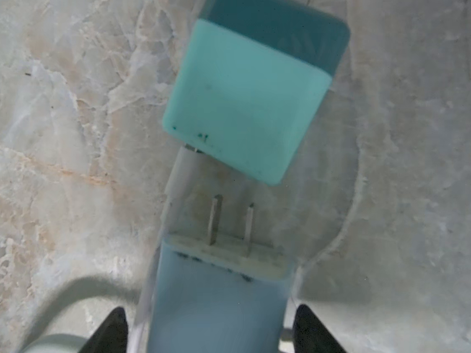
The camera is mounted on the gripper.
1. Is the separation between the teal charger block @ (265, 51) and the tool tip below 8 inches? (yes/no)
yes
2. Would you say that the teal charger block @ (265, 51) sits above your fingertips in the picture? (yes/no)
yes
